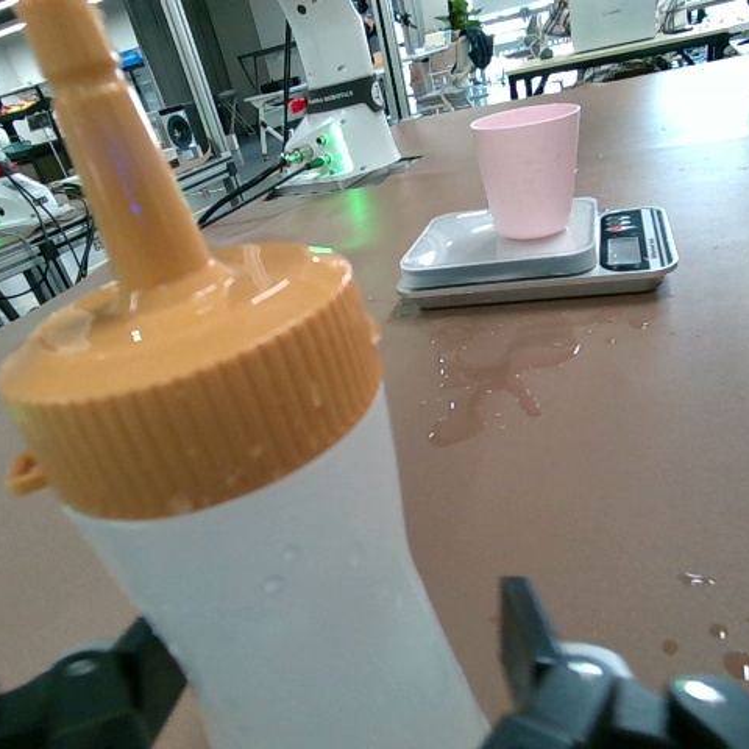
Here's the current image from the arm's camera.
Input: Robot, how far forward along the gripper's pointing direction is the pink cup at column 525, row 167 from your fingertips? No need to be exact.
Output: 0.28m
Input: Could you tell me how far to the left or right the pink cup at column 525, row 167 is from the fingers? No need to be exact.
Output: right: 0.10m
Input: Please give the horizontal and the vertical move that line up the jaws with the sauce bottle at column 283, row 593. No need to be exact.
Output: left: 0.01m; up: 0.04m
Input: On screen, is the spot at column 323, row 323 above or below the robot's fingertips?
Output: above
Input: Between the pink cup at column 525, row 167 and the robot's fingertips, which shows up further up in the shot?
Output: the pink cup at column 525, row 167
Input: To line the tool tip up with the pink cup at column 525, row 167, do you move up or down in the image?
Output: up
